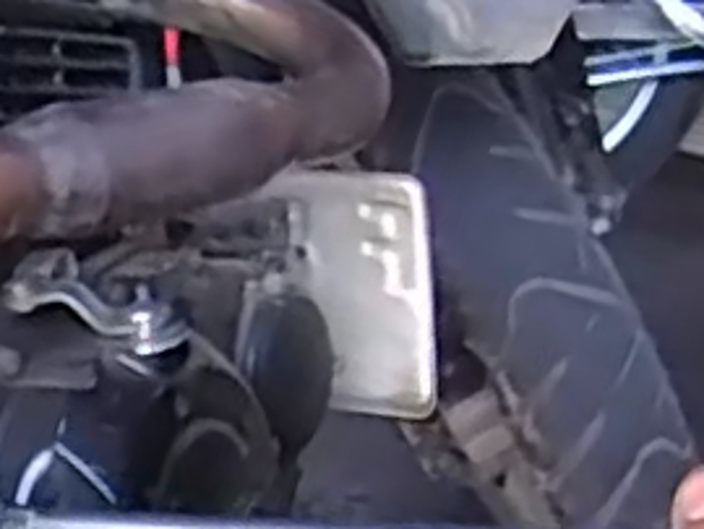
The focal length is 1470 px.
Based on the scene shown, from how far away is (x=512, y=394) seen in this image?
0.905m

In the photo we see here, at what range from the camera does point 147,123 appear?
1.512 ft

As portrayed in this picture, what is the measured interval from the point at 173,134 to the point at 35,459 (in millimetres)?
117

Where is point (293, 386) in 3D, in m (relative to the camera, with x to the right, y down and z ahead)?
(-0.022, 0.046, 0.551)

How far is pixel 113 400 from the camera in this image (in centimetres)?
42.2

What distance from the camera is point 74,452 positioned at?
1.340 ft

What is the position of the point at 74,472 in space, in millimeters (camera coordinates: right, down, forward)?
(-78, 58, 407)

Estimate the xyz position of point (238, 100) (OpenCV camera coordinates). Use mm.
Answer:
(-38, -54, 492)

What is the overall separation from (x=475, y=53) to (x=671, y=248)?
1.308 m

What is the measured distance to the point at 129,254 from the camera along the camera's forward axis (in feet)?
1.659

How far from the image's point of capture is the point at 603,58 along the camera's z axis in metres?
1.707

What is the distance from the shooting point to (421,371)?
663mm

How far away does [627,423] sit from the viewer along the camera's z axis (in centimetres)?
90.2

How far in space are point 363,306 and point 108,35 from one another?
0.177 meters

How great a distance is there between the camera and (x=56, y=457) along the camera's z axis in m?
0.407
